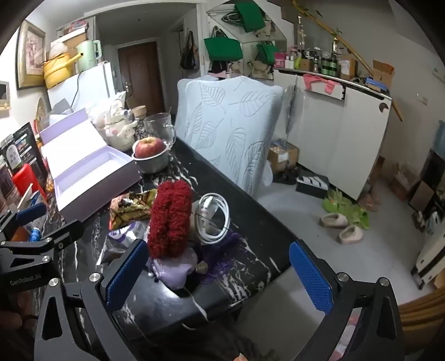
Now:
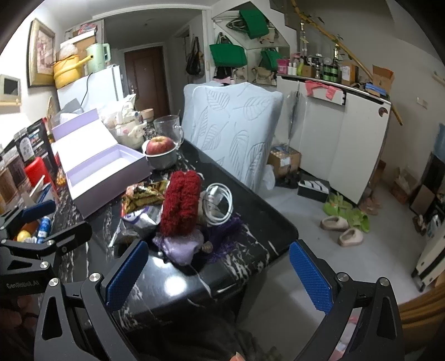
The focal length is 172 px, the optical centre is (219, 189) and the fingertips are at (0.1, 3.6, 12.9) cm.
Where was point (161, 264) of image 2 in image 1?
[153, 285]
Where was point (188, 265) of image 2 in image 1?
[181, 289]
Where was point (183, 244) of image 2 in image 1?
[175, 267]
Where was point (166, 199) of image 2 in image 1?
[152, 217]
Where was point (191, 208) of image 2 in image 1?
[181, 228]
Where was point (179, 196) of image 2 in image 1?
[167, 214]
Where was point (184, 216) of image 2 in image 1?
[174, 238]
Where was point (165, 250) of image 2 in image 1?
[155, 271]
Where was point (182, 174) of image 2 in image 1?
[171, 185]
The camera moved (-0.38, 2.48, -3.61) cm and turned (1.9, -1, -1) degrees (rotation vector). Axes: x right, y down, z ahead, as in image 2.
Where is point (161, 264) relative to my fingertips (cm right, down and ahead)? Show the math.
Same point in image 1: (153, 285)
Lens distortion: too large to triangulate
Depth ≈ 23.4 cm
Right of the camera ≈ -8.7 cm
Down from the camera ≈ 11.4 cm
Offset = (right, down, depth) − fingertips = (-8.7, 11.4, 23.4) − (0.1, 3.6, 12.9) = (-8.8, 7.8, 10.5) cm
Would closing now pinch that exact spot? no
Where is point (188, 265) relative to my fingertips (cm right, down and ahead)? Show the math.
Same point in image 1: (181, 289)
Lens distortion: too large to triangulate
Depth ≈ 23.3 cm
Right of the camera ≈ -4.6 cm
Down from the camera ≈ 11.3 cm
Offset = (right, down, depth) − fingertips = (-4.6, 11.3, 23.3) − (0.1, 3.6, 12.9) = (-4.7, 7.7, 10.4) cm
Would closing now pinch that exact spot? no
